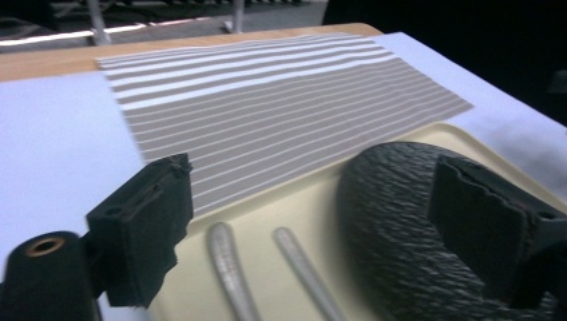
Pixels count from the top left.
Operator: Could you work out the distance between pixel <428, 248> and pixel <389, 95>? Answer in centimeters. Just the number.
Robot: 25.0
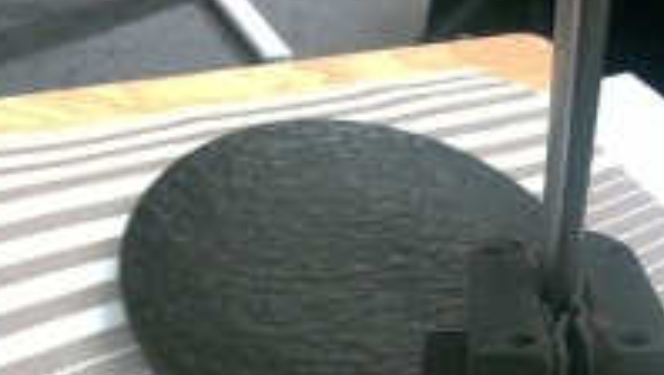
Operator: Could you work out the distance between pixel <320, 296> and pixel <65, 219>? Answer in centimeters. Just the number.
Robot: 11.1
